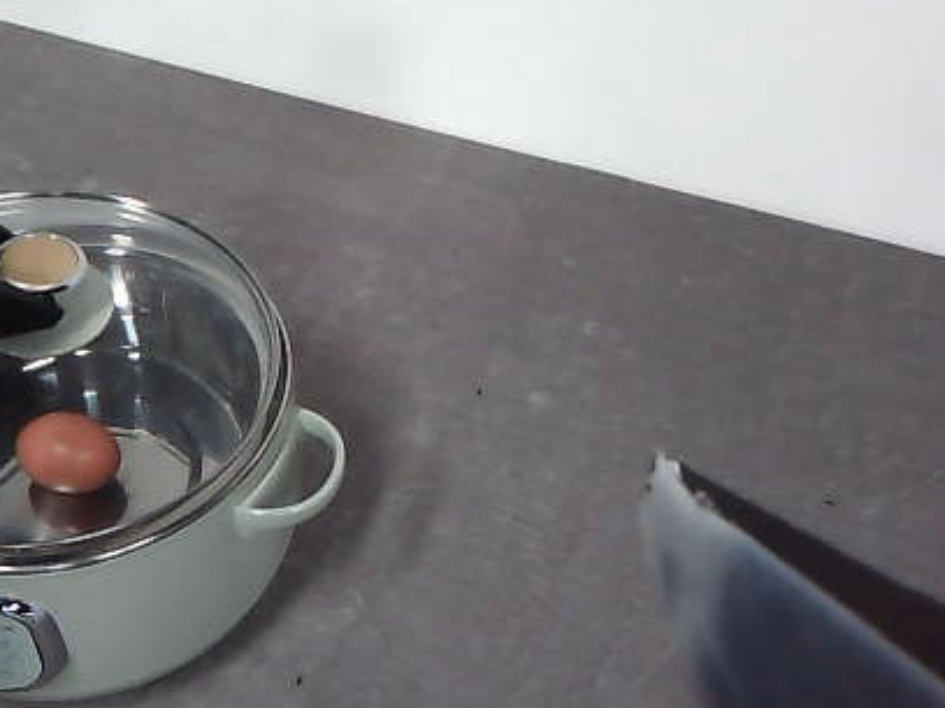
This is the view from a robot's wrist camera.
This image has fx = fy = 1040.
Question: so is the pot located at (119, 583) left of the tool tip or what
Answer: Yep.

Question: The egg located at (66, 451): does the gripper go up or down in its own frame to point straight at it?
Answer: Down.

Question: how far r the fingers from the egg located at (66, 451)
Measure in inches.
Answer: 17.7 inches.

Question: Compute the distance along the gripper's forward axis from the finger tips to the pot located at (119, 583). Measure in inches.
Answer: 10.7 inches.

